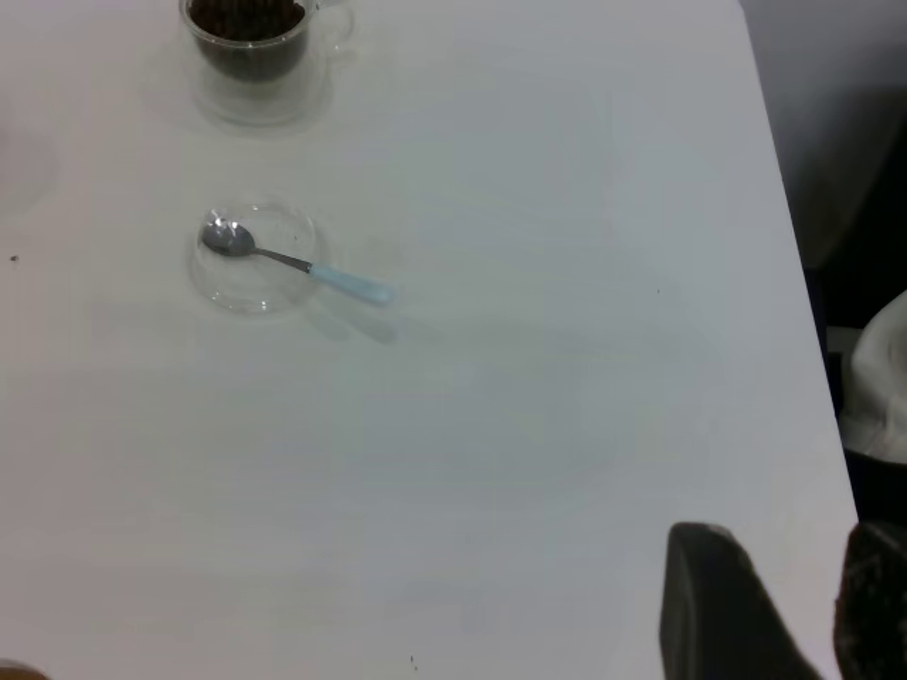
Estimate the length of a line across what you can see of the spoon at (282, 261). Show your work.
True size ~ 12.7 cm
Edge pixels: (204, 227), (383, 305)
Size in the image = sqrt((383 - 204)**2 + (305 - 227)**2) = 195 px
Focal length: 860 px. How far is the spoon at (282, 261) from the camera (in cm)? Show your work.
Distance = focal length * true size / size in the image = 860 * 12.7 / 195 = 56.0 cm
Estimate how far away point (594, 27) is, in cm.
69.7
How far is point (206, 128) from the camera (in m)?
0.614
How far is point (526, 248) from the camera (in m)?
0.580
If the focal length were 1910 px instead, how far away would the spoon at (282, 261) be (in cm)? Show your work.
Distance = focal length * true size / size in the image = 1910 * 12.7 / 195 = 124.4 cm
